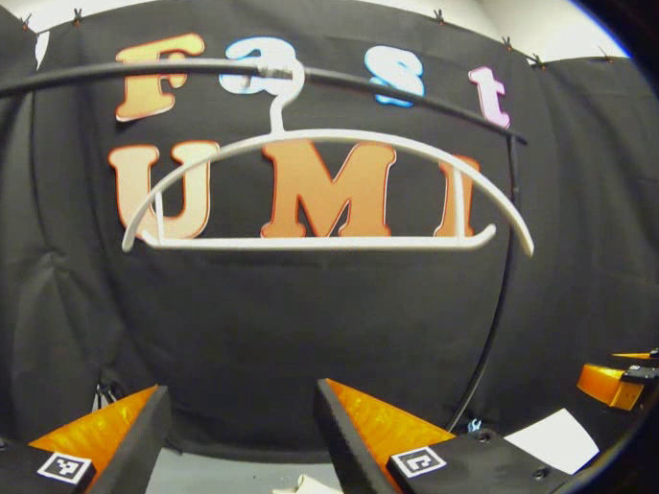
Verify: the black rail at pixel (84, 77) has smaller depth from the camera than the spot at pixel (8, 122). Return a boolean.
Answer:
true
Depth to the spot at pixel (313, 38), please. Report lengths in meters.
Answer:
Roughly 0.711 m from the viewpoint.
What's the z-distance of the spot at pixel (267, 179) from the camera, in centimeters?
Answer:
About 74.2 cm from the camera.
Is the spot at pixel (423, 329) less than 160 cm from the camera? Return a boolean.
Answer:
true
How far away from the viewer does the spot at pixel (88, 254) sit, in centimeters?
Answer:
It's roughly 71.5 cm from the lens.
